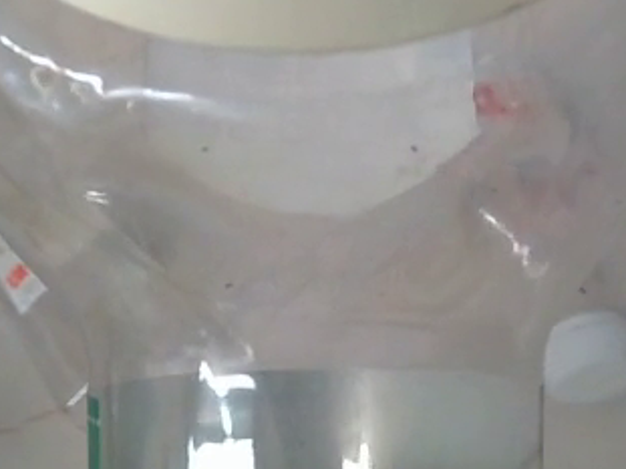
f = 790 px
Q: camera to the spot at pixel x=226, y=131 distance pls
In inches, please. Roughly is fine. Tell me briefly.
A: The spot at pixel x=226, y=131 sits about 3 inches away.
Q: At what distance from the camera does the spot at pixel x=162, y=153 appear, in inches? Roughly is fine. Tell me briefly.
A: Around 3 inches.
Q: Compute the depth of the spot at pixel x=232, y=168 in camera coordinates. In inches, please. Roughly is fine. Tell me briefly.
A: 3 inches or so.
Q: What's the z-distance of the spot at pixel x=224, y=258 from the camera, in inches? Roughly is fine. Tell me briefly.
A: The camera is 3 inches from the spot at pixel x=224, y=258.
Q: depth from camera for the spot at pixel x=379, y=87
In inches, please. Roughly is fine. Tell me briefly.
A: About 3 inches from the camera.
